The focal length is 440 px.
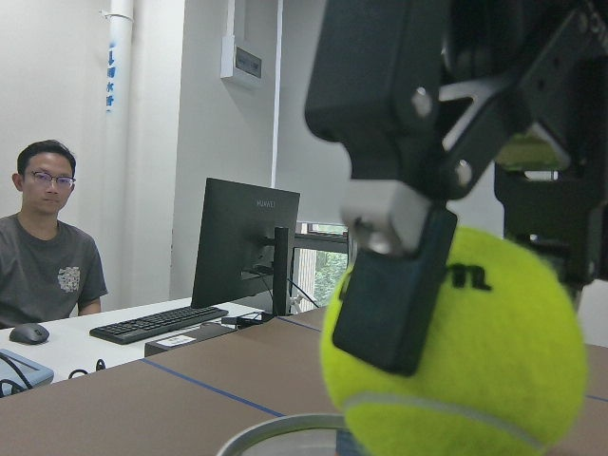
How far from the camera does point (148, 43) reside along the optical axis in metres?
2.447

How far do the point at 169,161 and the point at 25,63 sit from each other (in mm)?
881

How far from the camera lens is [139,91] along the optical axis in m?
2.485

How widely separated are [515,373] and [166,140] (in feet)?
8.143

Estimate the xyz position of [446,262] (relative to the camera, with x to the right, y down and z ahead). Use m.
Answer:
(0.033, 0.008, 0.102)

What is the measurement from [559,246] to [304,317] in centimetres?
103.3

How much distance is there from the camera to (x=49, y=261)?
1574mm

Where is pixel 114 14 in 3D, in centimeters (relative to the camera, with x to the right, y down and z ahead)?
(-102.6, -116.6, 238.1)

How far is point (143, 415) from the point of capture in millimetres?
585

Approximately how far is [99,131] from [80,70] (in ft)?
1.139

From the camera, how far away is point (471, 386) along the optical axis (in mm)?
98

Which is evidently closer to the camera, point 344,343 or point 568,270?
point 344,343

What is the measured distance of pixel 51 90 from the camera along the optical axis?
2391 millimetres

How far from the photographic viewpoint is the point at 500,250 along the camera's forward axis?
4.18 inches

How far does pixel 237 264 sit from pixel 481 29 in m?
1.102

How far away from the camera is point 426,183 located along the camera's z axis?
0.325 feet

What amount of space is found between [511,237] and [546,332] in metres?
0.081

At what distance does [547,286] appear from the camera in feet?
0.337

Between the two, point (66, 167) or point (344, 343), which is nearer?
point (344, 343)

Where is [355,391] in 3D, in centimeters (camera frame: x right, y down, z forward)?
(1.3, 4.1, 11.2)

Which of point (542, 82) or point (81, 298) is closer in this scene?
point (542, 82)

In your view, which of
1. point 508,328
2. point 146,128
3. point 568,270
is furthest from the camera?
point 146,128

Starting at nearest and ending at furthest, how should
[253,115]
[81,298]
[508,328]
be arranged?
[508,328]
[81,298]
[253,115]
